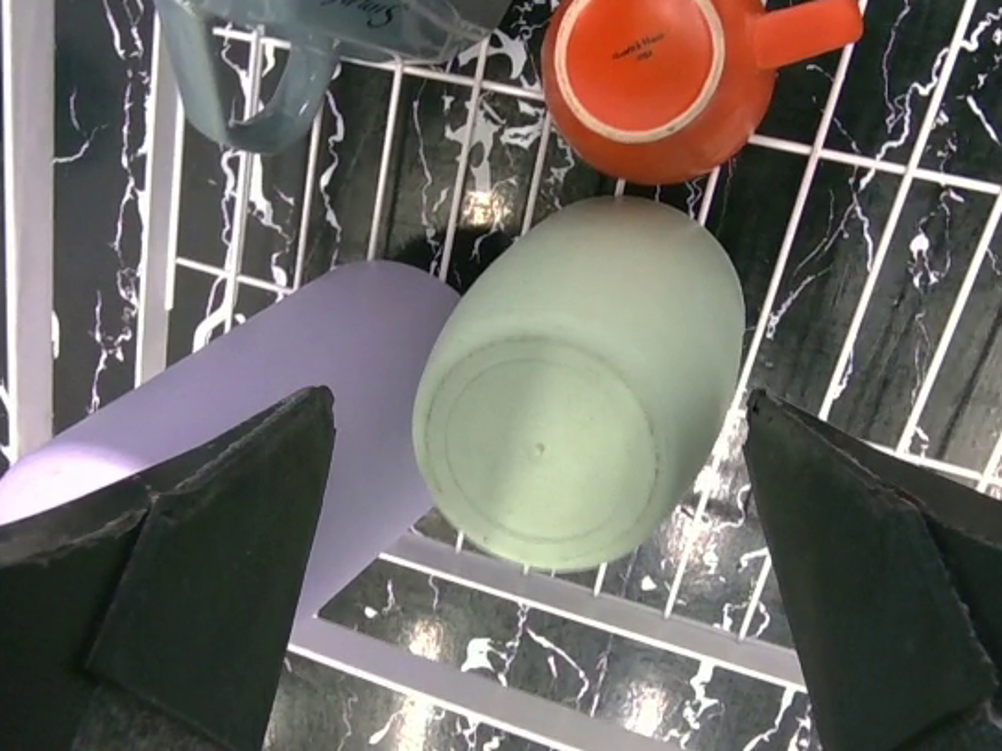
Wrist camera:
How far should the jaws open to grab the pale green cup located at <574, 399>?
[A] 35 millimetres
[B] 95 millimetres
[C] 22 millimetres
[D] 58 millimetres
D
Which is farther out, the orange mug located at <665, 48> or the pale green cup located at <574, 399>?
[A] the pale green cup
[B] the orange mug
B
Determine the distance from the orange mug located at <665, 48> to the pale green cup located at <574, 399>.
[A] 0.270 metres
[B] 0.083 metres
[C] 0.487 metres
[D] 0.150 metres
B
